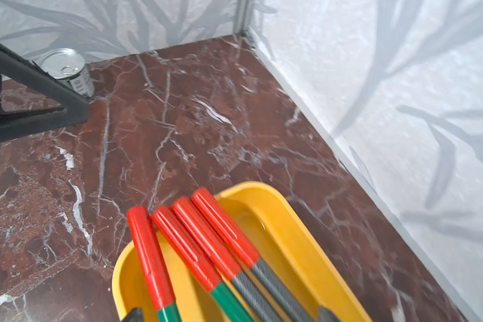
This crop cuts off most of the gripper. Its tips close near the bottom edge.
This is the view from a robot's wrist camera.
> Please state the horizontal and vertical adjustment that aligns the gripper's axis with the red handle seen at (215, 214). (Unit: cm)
1.9 cm left and 9.2 cm down.
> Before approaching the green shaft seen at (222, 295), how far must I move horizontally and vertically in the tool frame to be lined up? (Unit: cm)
0.8 cm left and 15.6 cm down.
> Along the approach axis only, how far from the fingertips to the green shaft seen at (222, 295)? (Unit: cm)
Approx. 13.8 cm.
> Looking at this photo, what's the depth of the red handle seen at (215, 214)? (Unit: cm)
Approx. 31.5 cm.
